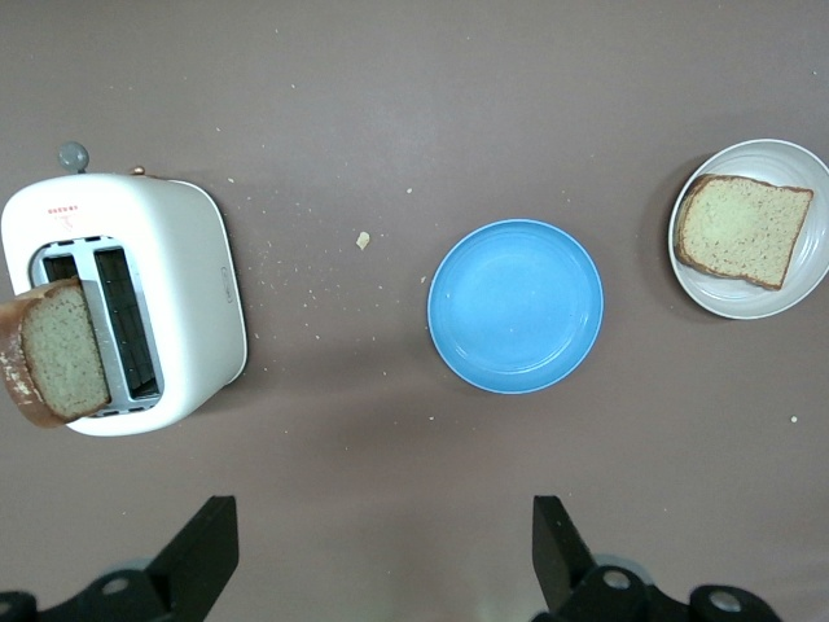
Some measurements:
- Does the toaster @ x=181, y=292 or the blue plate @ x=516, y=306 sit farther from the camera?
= blue plate
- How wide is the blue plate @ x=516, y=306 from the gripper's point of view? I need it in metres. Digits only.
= 0.199
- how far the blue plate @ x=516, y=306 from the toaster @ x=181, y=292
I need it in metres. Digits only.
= 0.350
